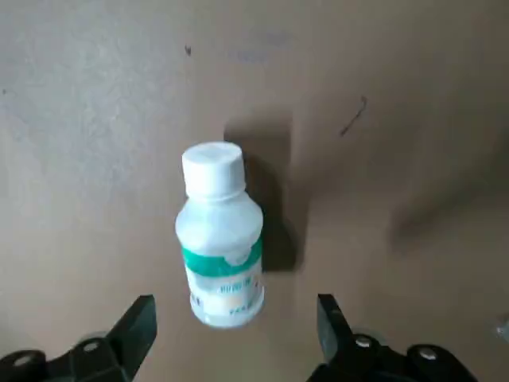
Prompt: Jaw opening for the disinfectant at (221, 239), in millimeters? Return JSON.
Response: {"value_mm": 43}

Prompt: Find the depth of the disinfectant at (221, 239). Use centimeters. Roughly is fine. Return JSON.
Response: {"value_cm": 15}

